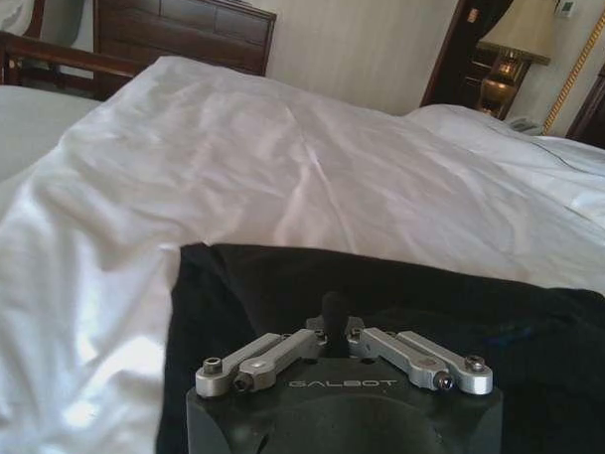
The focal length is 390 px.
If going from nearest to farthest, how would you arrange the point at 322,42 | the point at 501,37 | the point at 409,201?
the point at 409,201 → the point at 501,37 → the point at 322,42

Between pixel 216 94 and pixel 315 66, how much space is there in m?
2.61

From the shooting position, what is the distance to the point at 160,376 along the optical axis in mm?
259

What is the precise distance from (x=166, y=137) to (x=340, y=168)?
1.001 ft

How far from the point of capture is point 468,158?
3.463ft

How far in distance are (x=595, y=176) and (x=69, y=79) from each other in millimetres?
3306

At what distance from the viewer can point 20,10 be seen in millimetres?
2306

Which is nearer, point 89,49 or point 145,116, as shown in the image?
point 145,116

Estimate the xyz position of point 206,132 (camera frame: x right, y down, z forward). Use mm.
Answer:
(-180, -177, 743)

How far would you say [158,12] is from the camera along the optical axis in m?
2.62

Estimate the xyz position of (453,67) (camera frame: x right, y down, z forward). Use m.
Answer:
(1.351, -1.430, 3.495)

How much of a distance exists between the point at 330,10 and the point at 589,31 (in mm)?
1879

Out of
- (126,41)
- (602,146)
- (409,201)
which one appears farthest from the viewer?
(126,41)

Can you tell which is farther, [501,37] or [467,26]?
[467,26]

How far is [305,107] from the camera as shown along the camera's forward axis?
1179mm

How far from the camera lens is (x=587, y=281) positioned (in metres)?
0.58

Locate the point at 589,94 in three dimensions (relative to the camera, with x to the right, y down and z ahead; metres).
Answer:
(1.505, -0.693, 2.028)

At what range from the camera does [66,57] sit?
1.35 meters

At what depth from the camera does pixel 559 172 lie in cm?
100.9

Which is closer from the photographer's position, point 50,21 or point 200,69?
point 200,69

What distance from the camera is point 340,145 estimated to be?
895mm

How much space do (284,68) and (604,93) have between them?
2.31 m

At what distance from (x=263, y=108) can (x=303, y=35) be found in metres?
2.67
